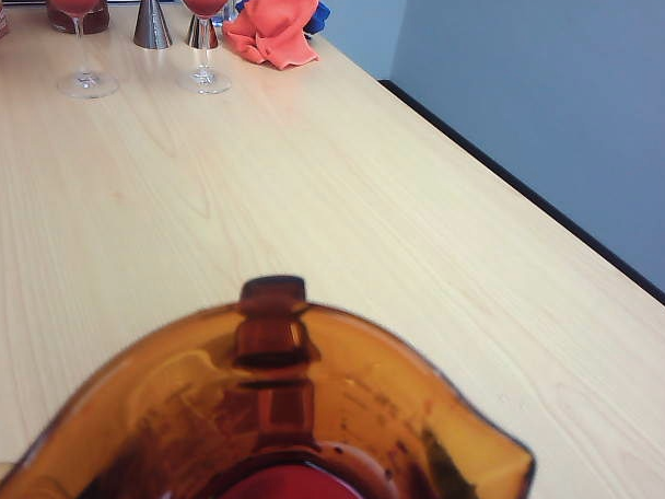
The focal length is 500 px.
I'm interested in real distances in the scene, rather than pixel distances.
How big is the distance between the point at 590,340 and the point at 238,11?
2.382ft

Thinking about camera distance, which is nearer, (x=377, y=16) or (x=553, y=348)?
(x=553, y=348)

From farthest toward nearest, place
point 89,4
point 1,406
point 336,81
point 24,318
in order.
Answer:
1. point 336,81
2. point 89,4
3. point 24,318
4. point 1,406

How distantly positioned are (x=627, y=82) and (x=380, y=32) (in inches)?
45.61

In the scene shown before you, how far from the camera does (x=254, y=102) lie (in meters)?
0.704

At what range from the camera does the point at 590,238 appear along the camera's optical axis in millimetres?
1752

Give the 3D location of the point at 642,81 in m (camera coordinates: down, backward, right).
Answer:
(-0.499, -1.472, 0.920)

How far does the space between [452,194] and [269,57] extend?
0.391 metres

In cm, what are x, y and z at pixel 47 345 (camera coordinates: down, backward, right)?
(7.1, -37.5, -21.3)

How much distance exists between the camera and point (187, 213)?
50.7cm

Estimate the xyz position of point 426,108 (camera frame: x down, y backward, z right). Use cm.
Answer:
(-65.5, -231.0, 43.5)

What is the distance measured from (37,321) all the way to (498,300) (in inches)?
15.79

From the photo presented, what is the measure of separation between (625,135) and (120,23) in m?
1.460

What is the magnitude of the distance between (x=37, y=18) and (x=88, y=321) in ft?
2.147

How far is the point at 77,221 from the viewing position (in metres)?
0.475

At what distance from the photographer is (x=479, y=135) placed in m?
2.076

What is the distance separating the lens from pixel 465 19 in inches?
78.69

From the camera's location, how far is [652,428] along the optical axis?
1.322ft

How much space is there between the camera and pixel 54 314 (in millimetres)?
396

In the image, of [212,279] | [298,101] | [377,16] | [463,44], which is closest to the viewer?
[212,279]

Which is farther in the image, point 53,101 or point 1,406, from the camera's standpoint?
point 53,101

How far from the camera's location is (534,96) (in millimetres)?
1807

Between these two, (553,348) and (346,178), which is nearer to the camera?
(553,348)
